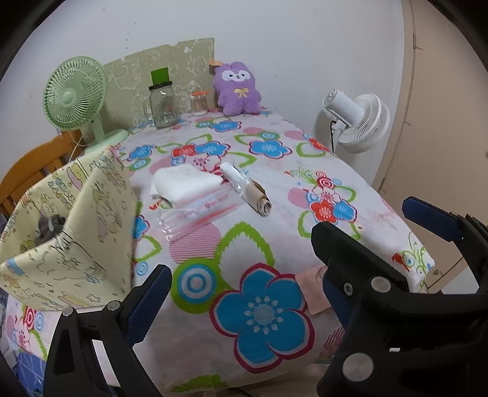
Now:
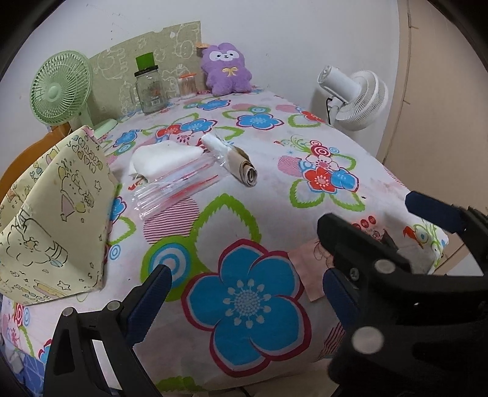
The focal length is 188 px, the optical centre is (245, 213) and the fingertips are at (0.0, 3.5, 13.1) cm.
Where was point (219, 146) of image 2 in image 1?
[237, 177]
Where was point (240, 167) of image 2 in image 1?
[258, 200]
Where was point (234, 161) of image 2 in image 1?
[253, 194]
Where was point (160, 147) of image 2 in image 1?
[181, 172]
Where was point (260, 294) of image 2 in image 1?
[274, 308]
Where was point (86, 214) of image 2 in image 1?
[117, 234]
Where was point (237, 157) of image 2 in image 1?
[255, 191]
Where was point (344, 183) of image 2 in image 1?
[344, 215]
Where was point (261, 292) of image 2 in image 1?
[275, 306]
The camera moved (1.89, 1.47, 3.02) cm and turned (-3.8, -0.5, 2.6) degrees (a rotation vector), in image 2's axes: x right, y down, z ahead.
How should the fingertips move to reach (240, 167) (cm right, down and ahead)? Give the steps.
Same point in image 1: (258, 200)
Lens distortion: small
Without the rotation = (258, 200) rotated by (3.8, 0.5, -2.6) degrees = (259, 187)
Disparity in y = 187 − 167 = 20 px
Pixels from centre = 187 − 213 = -26 px
Depth = (focal length × move down − pixels from centre × move ahead) ÷ disparity = (188 × 1.47 − (-26) × 3.02) ÷ 20 = (276.36 − (-78.52)) ÷ 20 = 354.88 ÷ 20 = 17.7 cm
Right of the camera = (x − centre x) × depth ÷ focal length = (240 − 245) × 17.7 ÷ 188 = -0.5 cm
Down from the camera = (y − centre y) × depth ÷ focal length = (167 − 213) × 17.7 ÷ 188 = -4.3 cm
Offset = (right, down, depth) − fingertips = (-0.5, -4.3, 17.7) − (0.0, 3.5, 13.1) = (-0.5, -7.8, 4.6) cm
Between the fingers? no
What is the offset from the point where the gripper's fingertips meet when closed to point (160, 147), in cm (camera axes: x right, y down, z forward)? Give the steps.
Same point in image 1: (181, 172)
Lens distortion: too large to triangulate
Depth by eye ≈ 20.9 cm
Right of the camera ≈ -10.7 cm
Down from the camera ≈ -8.2 cm
Offset = (right, down, depth) − fingertips = (-10.7, -8.2, 20.9) − (0.0, 3.5, 13.1) = (-10.7, -11.7, 7.8) cm
Between the fingers? no
